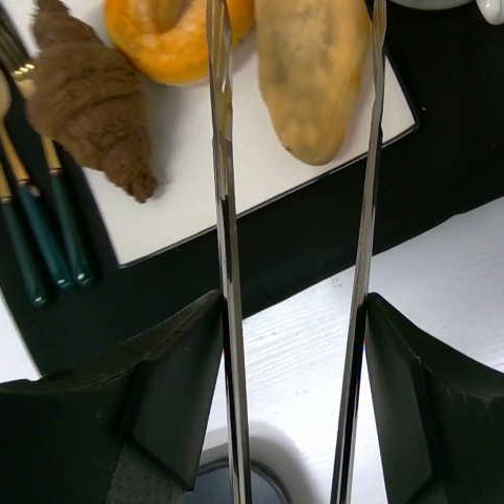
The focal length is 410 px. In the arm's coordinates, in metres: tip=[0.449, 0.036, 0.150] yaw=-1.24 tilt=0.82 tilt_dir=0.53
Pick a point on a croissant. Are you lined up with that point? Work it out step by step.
Croissant: at (86, 104)
Going straight down, the gripper lands at: (339, 266)
Gap right in the image: about -0.130 m
Gap up in the image: about 0.091 m
Image right, in the arm's axes = (cos(yaw), sin(yaw)) = (cos(-1.24), sin(-1.24)) = (0.325, -0.946)
Image up, in the arm's axes = (-sin(yaw), cos(yaw)) = (0.946, 0.325)
Move = gap right * image right + gap up * image up = -0.130 * (0.325, -0.946) + 0.091 * (0.946, 0.325) = (0.044, 0.153) m
New position = tip + move = (0.449, 0.036) + (0.044, 0.153) = (0.493, 0.189) m
Distance to move = sqrt(0.044^2 + 0.153^2) = 0.159 m
Lined up (within 0.02 m)? 0.159 >= 0.02, so no
